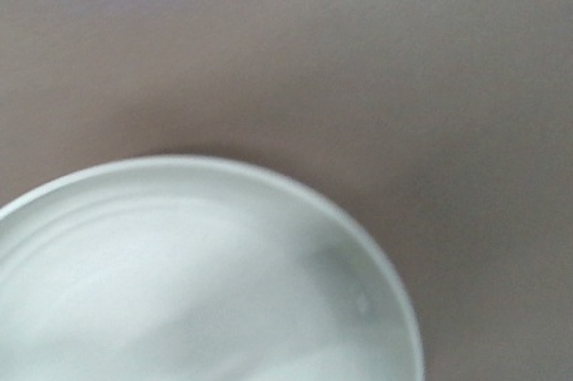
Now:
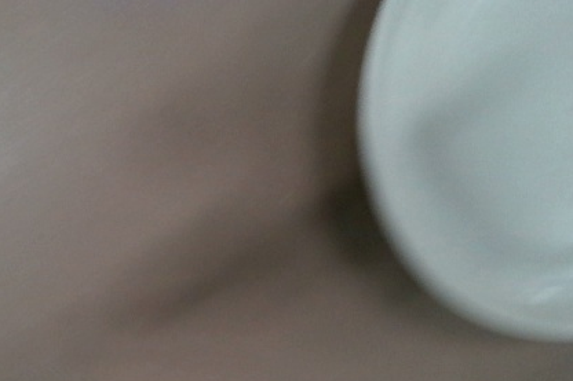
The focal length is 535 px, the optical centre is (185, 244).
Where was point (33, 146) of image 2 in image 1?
out of view
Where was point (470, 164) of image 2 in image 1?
out of view
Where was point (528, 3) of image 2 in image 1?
[111, 318]
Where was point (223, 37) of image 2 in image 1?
out of view
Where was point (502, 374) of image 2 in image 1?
out of view
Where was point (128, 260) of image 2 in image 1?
out of view
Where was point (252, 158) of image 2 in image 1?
out of view
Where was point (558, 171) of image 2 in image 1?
out of view
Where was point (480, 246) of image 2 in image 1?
out of view
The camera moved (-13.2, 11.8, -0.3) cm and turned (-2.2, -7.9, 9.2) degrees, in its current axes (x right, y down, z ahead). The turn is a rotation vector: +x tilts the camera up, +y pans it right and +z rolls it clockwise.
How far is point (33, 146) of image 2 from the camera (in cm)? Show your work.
Same point in image 1: out of view, so can't triangulate
Estimated depth ~ 22.4 cm
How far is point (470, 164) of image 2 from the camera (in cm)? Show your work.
Same point in image 1: out of view, so can't triangulate
Estimated depth ~ 22.5 cm
